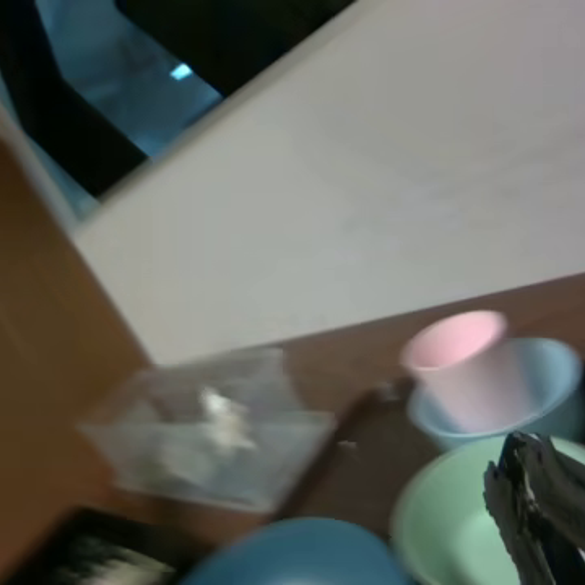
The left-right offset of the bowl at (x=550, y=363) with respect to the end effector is 24.2 cm right.
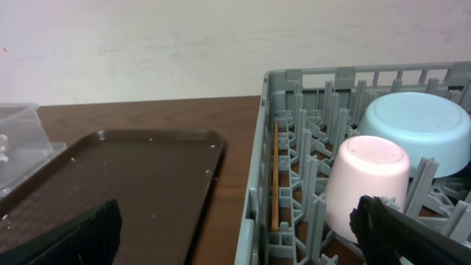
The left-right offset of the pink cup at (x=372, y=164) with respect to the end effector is 11.6 cm right.
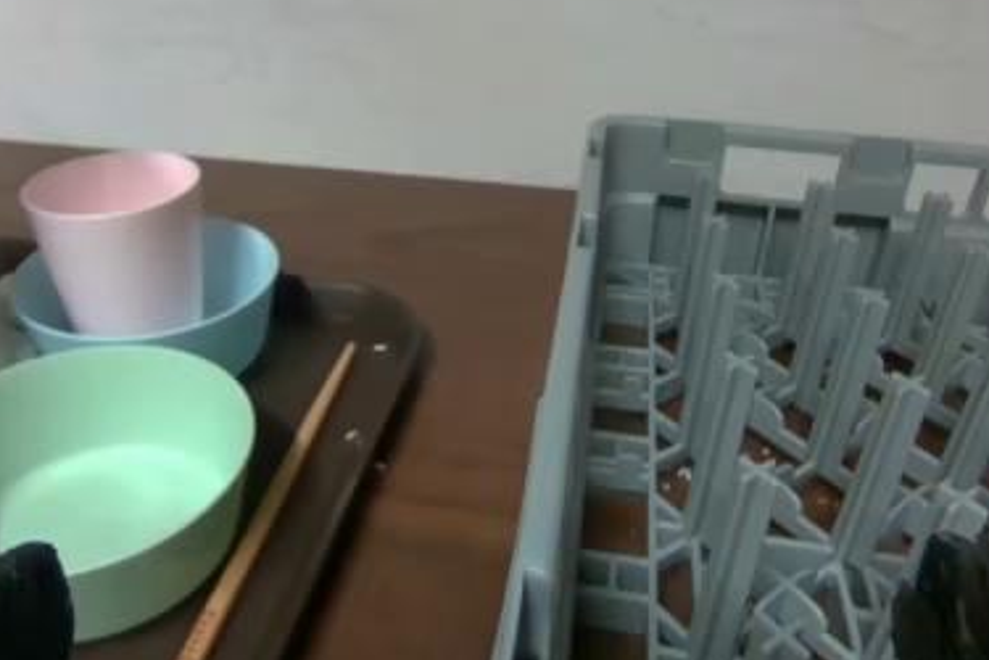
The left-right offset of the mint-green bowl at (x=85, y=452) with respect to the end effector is 15.5 cm left.
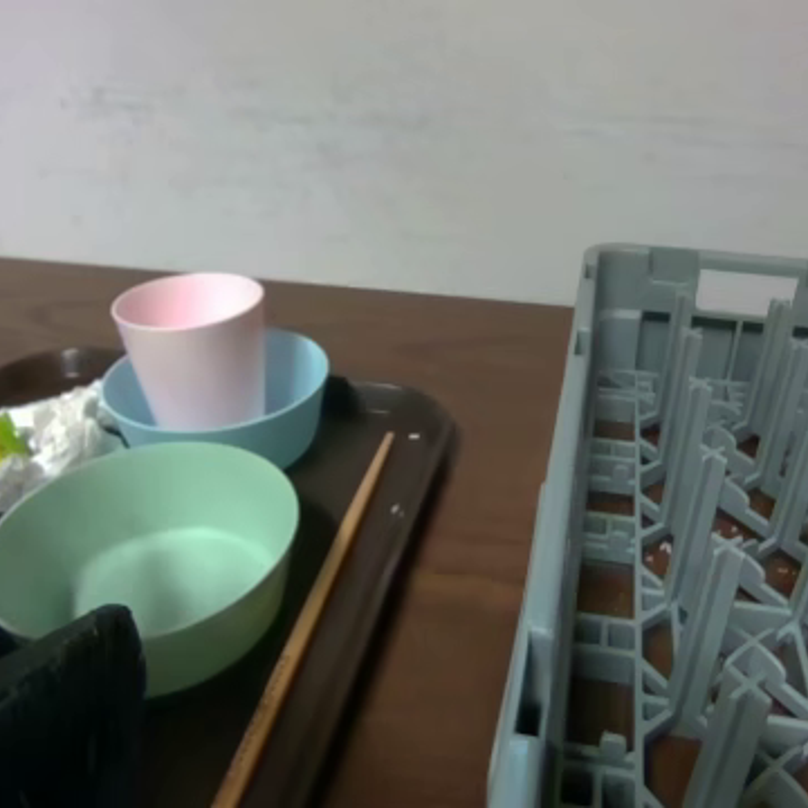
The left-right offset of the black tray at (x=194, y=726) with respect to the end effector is 10.6 cm left.
